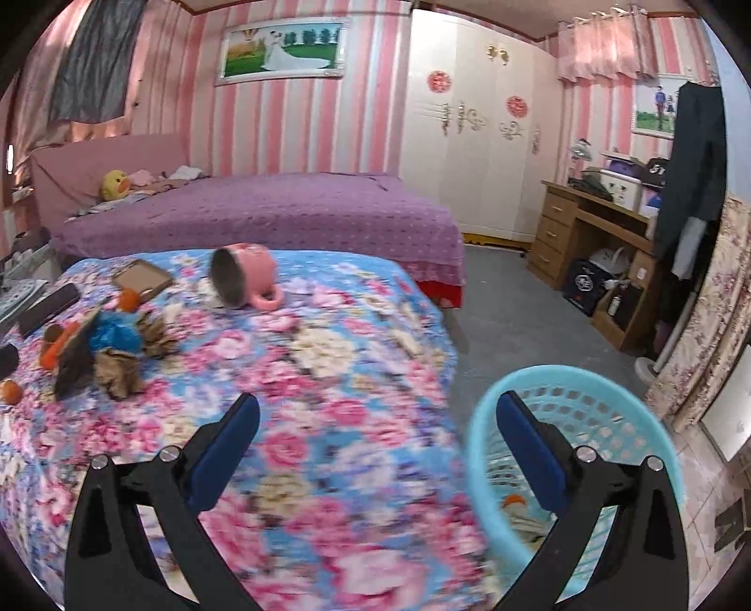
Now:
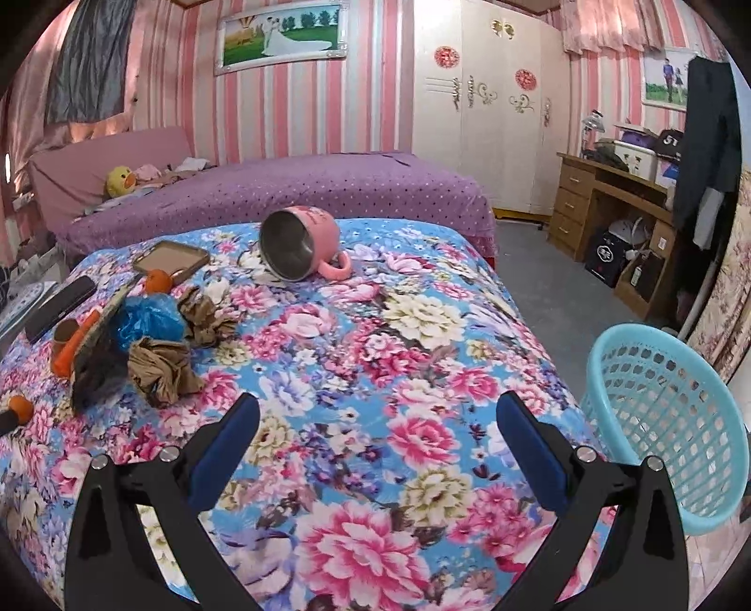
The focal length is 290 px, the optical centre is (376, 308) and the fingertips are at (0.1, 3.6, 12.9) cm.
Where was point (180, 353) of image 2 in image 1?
[132, 361]
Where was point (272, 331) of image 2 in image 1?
[204, 351]
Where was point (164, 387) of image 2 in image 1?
[117, 385]
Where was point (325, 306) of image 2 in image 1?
[250, 333]
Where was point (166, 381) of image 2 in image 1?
[119, 381]
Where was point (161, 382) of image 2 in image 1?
[116, 381]
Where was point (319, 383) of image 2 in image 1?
[227, 396]
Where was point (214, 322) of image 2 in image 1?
[161, 339]
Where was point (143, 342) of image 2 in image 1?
[106, 351]
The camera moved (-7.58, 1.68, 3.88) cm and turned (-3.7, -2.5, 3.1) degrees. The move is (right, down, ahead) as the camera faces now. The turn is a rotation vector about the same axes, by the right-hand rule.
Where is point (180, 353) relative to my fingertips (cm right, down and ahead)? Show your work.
Match in image 1: (132, 361)
Lens distortion: too large to triangulate
Estimated depth ≈ 16.2 cm
Right of the camera ≈ -13.3 cm
Down from the camera ≈ 3.0 cm
From the fingertips = (right, down, depth) - fingertips = (-13.3, 3.0, 16.2) - (0.1, 3.6, 12.9) = (-13.4, -0.6, 3.3) cm
Between the fingers? no
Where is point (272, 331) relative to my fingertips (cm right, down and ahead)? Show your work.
Match in image 1: (204, 351)
Lens distortion: too large to triangulate
Estimated depth ≈ 22.4 cm
Right of the camera ≈ -8.4 cm
Down from the camera ≈ 1.9 cm
From the fingertips = (right, down, depth) - fingertips = (-8.4, 1.9, 22.4) - (0.1, 3.6, 12.9) = (-8.5, -1.7, 9.5) cm
Between the fingers? no
